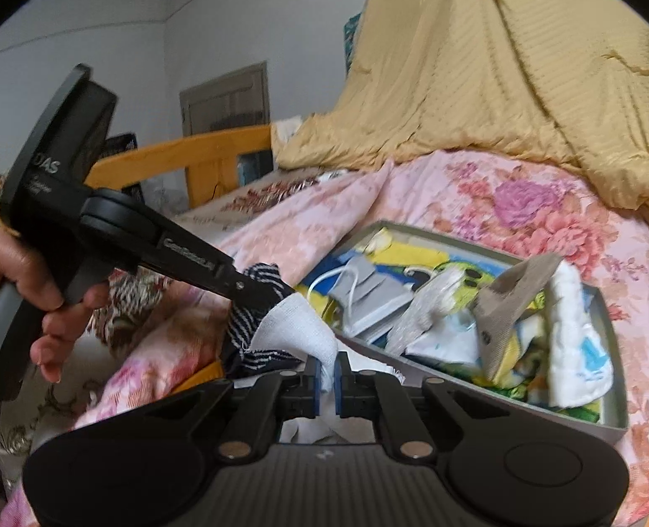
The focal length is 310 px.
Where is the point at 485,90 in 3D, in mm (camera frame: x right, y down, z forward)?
(377, -416, 577)

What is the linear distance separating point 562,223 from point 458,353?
37.2 cm

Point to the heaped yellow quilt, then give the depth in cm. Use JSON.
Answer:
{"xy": [489, 87], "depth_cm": 57.6}

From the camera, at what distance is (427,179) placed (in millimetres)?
540

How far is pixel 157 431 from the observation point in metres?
0.05

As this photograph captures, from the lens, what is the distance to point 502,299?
21.0 cm

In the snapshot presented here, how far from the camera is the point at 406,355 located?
231 mm

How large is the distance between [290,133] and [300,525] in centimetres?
72.6

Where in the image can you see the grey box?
[615, 425]

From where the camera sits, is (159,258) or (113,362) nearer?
(159,258)

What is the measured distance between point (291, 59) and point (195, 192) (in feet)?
3.46

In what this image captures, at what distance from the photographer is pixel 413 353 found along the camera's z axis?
0.731ft

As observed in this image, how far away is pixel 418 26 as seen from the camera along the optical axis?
74.0cm

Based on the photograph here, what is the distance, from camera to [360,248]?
0.41m

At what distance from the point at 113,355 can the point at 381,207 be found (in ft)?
1.48

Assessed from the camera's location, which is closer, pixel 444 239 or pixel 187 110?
pixel 444 239

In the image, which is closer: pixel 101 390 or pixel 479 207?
pixel 101 390

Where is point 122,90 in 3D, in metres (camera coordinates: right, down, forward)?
(-1.405, -1.245, 1.578)

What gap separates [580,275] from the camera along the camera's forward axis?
1.142 feet
